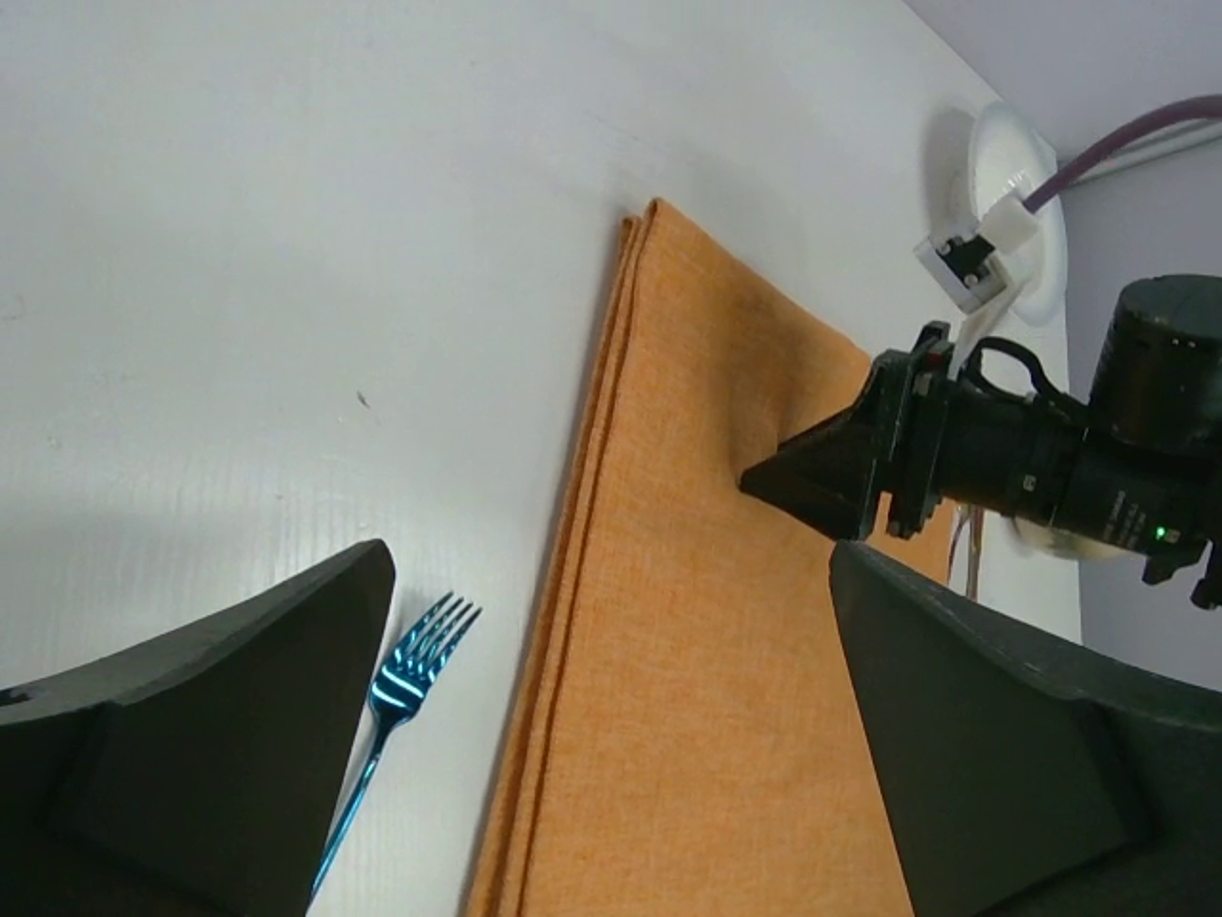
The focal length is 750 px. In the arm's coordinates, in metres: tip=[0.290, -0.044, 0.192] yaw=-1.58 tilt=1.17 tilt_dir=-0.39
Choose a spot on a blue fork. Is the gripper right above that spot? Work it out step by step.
Blue fork: at (409, 669)
Where the gripper would land: (300, 566)
Gap right in the image: about 0.045 m
Gap up in the image: about -0.041 m
Image right, in the arm's axes = (cos(yaw), sin(yaw)) = (cos(-1.58), sin(-1.58)) = (-0.009, -1.000)
Image up, in the arm's axes = (-sin(yaw), cos(yaw)) = (1.000, -0.009)
Move = gap right * image right + gap up * image up = 0.045 * (-0.009, -1.000) + (-0.041) * (1.000, -0.009) = (-0.041, -0.045) m
Goal = tip + move = (0.290, -0.044) + (-0.041, -0.045) = (0.249, -0.089) m
Length of the move = sqrt((-0.041)^2 + (-0.045)^2) = 0.061 m
Lined up (within 0.02 m)? 0.061 >= 0.02, so no
